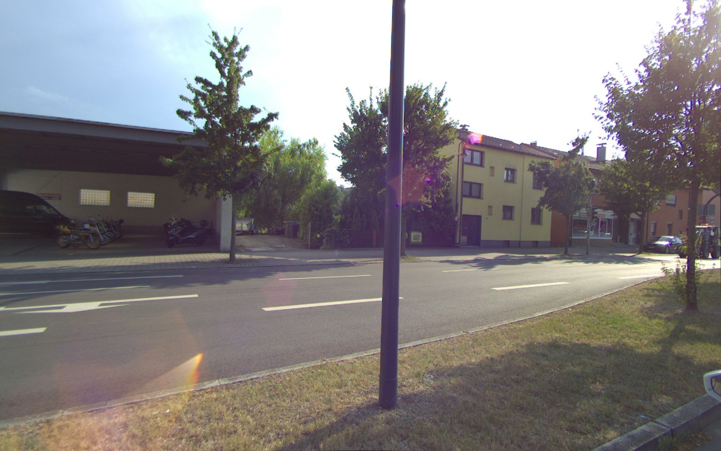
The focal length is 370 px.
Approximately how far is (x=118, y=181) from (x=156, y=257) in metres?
22.5

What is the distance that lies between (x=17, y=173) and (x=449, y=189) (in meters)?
33.0

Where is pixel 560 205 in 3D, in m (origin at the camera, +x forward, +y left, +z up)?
(23.95, -12.79, 1.43)

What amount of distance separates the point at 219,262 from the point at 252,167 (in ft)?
13.4

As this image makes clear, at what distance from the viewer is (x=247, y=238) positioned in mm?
21137

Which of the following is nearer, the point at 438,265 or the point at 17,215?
the point at 438,265

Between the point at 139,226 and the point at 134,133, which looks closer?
the point at 134,133

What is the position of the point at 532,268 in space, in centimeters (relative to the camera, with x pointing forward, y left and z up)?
(1391, -636, -145)

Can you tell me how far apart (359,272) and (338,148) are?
8.66 meters

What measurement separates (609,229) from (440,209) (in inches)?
977

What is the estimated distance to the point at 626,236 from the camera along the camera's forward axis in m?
38.1

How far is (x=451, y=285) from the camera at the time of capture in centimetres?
940

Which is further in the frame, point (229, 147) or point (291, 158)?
point (291, 158)

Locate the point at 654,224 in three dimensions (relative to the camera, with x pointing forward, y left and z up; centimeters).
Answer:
(4037, -3181, 36)

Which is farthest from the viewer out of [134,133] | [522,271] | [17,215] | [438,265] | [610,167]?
[17,215]

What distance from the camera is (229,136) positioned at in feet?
46.7

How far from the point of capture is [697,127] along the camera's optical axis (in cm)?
630

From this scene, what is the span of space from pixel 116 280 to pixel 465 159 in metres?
22.1

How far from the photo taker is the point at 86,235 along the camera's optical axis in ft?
54.2

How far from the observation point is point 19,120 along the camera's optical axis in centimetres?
1362

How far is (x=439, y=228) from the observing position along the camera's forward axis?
81.3ft

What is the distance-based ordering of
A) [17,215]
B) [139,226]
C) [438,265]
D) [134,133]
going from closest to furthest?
[438,265] → [134,133] → [17,215] → [139,226]

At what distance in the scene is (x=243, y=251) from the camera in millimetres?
16572
